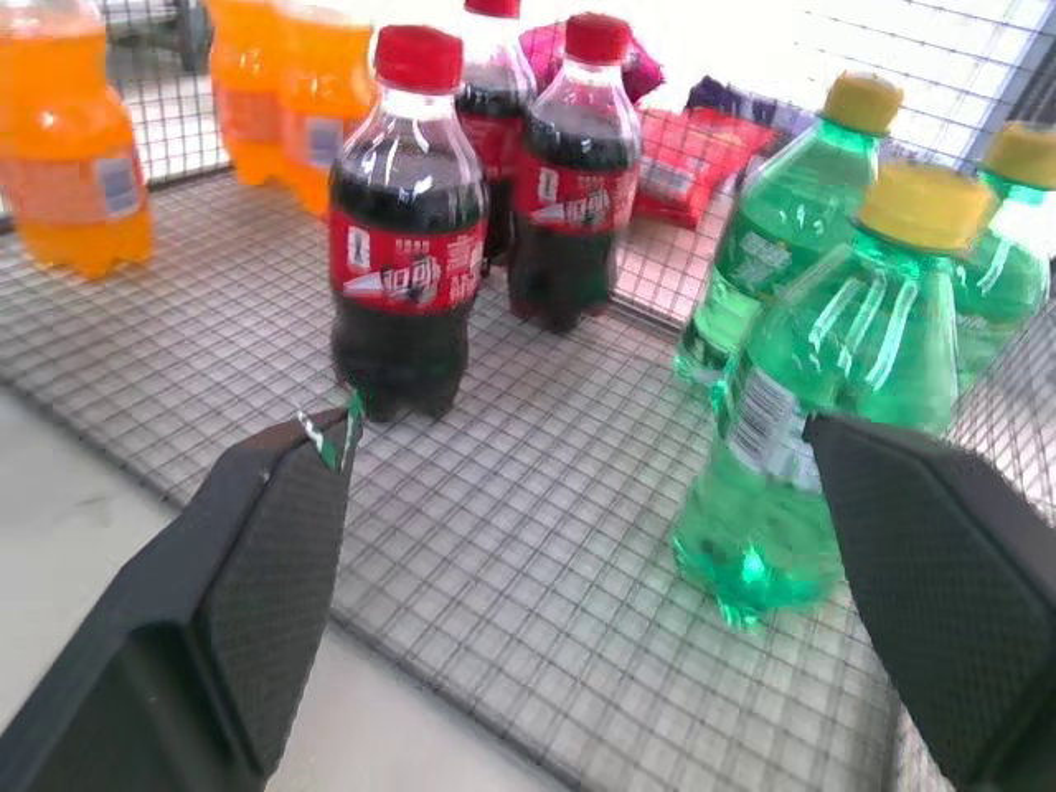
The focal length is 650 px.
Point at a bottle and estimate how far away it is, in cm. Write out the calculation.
Location: (408, 193)
Endpoints: (329, 223), (484, 223)
Span in pixels = 484 - 329 = 155 px
Actual span ~ 6.3 cm
Depth = focal length * actual span / span in pixels = 650 * 6.3 / 155 = 26.4 cm
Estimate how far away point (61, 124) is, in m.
0.308
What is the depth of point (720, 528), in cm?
23.5
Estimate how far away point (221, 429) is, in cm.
28.4
